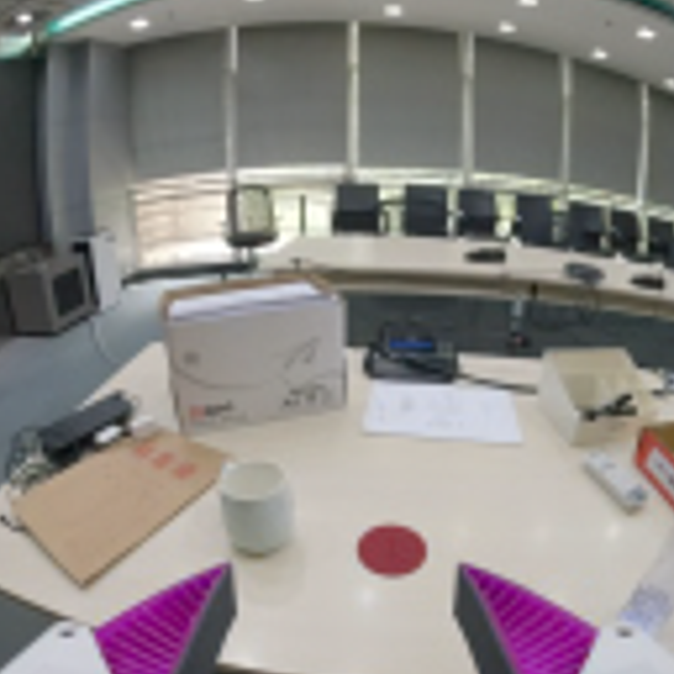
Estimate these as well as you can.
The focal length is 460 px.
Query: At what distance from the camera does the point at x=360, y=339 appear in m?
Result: about 3.10 metres
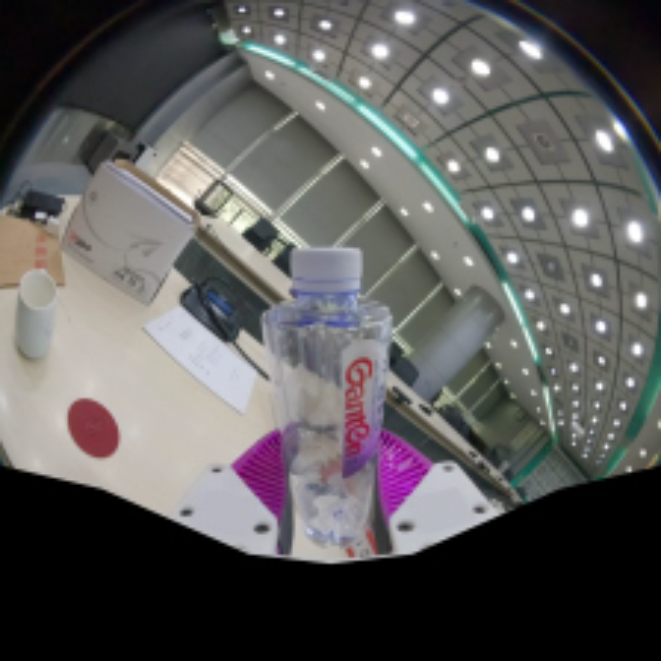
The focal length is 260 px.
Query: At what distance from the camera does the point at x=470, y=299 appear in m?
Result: about 4.58 metres
